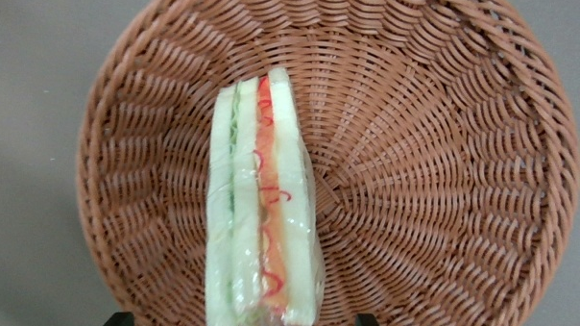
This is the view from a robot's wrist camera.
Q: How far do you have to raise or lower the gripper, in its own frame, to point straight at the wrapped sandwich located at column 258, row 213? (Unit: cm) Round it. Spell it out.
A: four centimetres up
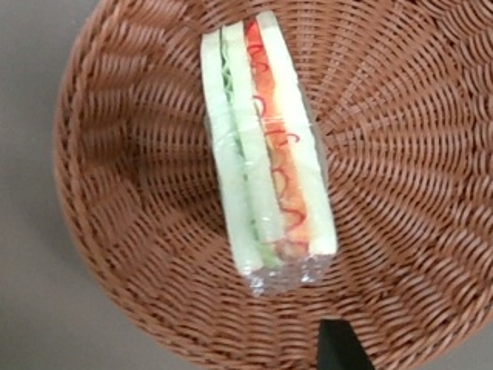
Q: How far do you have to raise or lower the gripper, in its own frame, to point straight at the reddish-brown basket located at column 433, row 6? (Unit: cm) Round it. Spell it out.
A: ten centimetres up
